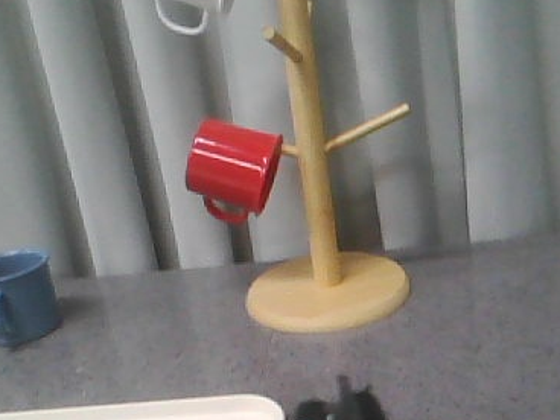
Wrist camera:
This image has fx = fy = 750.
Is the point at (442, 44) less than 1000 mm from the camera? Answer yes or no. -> yes
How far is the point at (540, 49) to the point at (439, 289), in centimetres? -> Approximately 25 cm.
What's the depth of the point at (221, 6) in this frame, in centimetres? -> It's roughly 55 cm from the lens.
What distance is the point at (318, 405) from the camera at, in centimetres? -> Roughly 11 cm.
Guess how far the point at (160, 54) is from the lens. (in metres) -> The camera is 0.73 m from the point at (160, 54).
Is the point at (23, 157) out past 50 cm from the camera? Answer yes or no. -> yes
